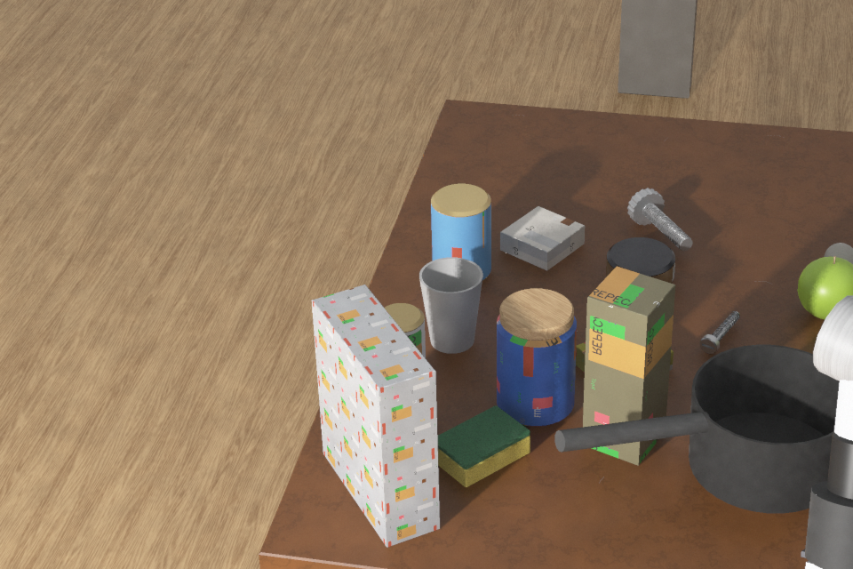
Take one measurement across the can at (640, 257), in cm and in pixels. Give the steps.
Physical size ≈ 8.4 cm
Endpoints: (607, 254), (675, 262)
Size in the image = √((675 − 607)² + (262 − 254)²) = 68 px
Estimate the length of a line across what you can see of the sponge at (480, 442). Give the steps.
Physical size ≈ 6.6 cm
Endpoints: (468, 419), (496, 470)
Size in the image = √((496 − 468)² + (470 − 419)²) = 58 px
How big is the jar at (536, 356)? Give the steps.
Physical size ≈ 15.3 cm
Endpoints: (536, 288), (536, 426)
Size in the image = 426 − 288 = 138 px
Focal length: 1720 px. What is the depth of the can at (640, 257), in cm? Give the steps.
Depth = focal length × physical size / size in the image = 1720 × 8.4 / 68 = 212.5 cm
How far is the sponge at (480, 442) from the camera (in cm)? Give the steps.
Depth = focal length × physical size / size in the image = 1720 × 6.6 / 58 = 195.7 cm
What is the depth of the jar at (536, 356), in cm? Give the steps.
Depth = focal length × physical size / size in the image = 1720 × 15.3 / 138 = 190.7 cm
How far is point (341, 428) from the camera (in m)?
1.798
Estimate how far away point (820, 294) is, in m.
2.031
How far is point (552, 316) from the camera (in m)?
1.861
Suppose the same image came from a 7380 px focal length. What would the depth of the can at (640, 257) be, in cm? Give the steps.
Depth = focal length × physical size / size in the image = 7380 × 8.4 / 68 = 911.6 cm
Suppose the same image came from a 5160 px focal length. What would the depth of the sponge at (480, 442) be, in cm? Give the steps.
Depth = focal length × physical size / size in the image = 5160 × 6.6 / 58 = 587.2 cm
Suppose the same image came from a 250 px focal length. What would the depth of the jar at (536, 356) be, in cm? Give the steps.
Depth = focal length × physical size / size in the image = 250 × 15.3 / 138 = 27.7 cm
